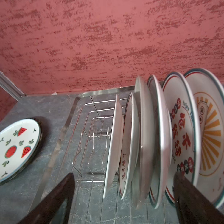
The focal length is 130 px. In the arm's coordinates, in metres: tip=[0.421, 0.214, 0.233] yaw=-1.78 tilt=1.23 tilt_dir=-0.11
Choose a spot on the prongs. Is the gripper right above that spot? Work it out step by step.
Prongs: pixel (98, 135)
Going straight down, the gripper lands at: (138, 200)
Offset right in the image ≈ -0.130 m
Offset up in the image ≈ 0.180 m
Image right, in the arm's axes = (cos(yaw), sin(yaw)) = (cos(-1.78), sin(-1.78)) = (-0.208, -0.978)
Image up, in the arm's axes = (-sin(yaw), cos(yaw)) = (0.978, -0.208)
Move = offset right × image right + offset up × image up = -0.130 × (-0.208, -0.978) + 0.180 × (0.978, -0.208) = (0.203, 0.090) m
Goal = tip + move = (0.421, 0.214) + (0.203, 0.090) = (0.624, 0.304) m
Length of the move = √(0.203² + 0.090²) = 0.222 m
Lined up (within 0.02 m)? 0.222 ≥ 0.02, so no
